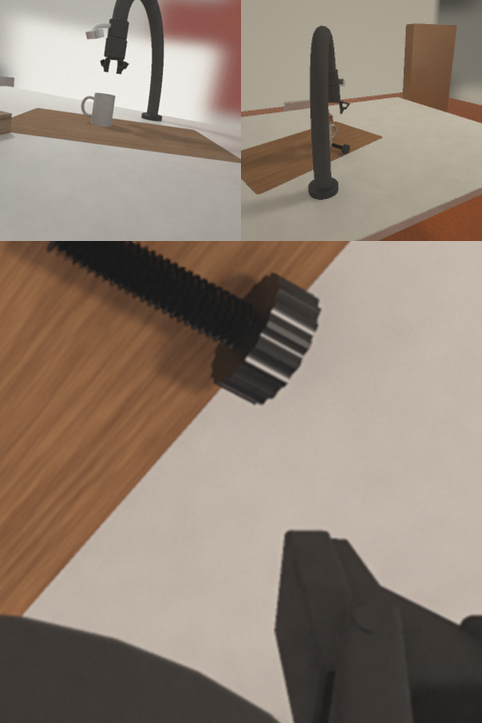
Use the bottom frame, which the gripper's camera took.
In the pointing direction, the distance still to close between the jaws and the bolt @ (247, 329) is 5.4 in.
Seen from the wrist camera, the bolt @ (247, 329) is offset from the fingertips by 1.8 in to the right.
